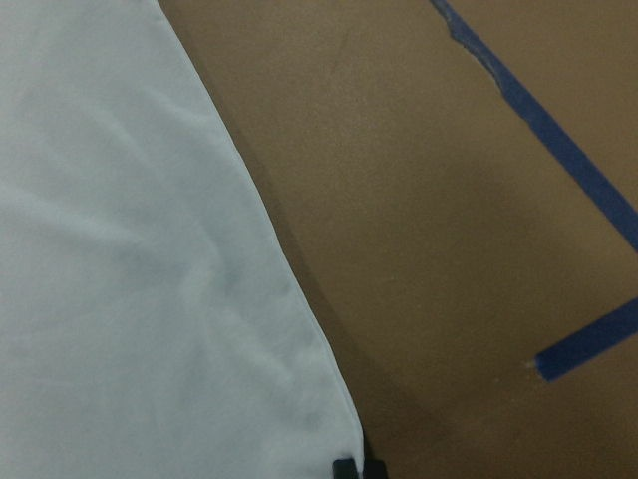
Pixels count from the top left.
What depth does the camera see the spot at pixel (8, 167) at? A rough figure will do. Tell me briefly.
Estimated at 10 inches.
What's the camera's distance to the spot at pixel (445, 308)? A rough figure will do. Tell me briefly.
Looks like 7 inches.
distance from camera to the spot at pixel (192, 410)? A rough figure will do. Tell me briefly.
Depth: 7 inches.
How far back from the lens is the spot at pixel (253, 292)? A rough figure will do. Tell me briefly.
That's 8 inches.
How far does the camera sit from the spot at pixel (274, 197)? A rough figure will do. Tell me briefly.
8 inches or so.
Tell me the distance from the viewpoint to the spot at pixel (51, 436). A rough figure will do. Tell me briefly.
8 inches or so.
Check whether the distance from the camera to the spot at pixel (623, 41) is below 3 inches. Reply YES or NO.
NO
